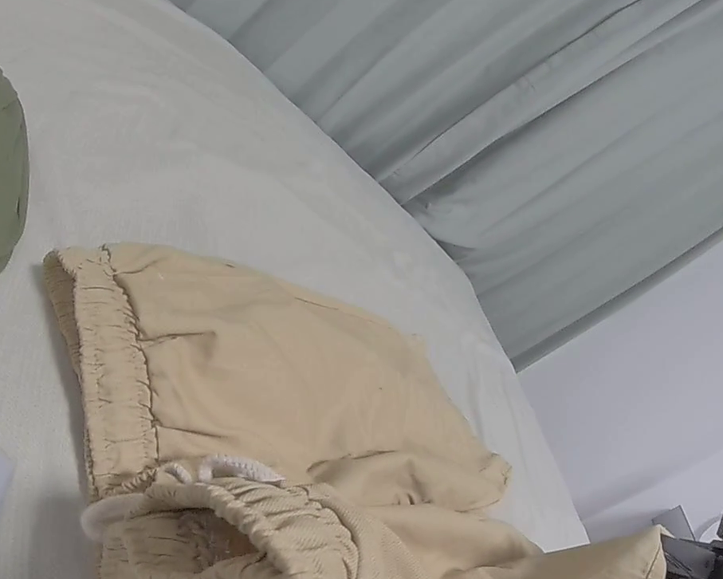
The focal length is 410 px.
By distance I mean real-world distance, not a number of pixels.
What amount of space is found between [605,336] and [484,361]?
1.461 m

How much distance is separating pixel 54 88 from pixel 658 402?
2.431m

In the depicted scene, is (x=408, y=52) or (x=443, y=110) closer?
(x=408, y=52)

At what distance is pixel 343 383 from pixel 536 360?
84.64 inches

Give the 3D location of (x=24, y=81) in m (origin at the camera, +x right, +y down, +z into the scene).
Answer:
(-0.243, -0.172, 0.244)

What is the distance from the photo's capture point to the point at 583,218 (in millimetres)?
1633

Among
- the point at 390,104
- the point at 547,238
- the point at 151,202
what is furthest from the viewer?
the point at 547,238

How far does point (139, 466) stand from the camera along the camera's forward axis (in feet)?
0.467

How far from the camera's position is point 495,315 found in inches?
76.67

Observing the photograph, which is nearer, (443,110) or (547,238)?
(443,110)

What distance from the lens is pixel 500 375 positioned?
104.8cm

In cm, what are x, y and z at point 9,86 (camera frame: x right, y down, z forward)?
(-20.4, -13.7, 19.2)

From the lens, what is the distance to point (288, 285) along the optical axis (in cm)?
32.8

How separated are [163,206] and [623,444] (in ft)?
7.603

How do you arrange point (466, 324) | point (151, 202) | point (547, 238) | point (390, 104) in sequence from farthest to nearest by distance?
point (547, 238)
point (390, 104)
point (466, 324)
point (151, 202)

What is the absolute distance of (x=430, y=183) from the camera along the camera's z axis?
1.397 meters

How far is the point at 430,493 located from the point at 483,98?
1.261m

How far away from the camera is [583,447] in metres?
1.943

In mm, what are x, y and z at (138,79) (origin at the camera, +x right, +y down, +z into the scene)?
(-233, -241, 403)

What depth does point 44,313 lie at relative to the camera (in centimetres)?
16.4

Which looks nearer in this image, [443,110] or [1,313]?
[1,313]

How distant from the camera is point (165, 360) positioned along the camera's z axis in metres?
0.172

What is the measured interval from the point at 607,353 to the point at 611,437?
430 mm
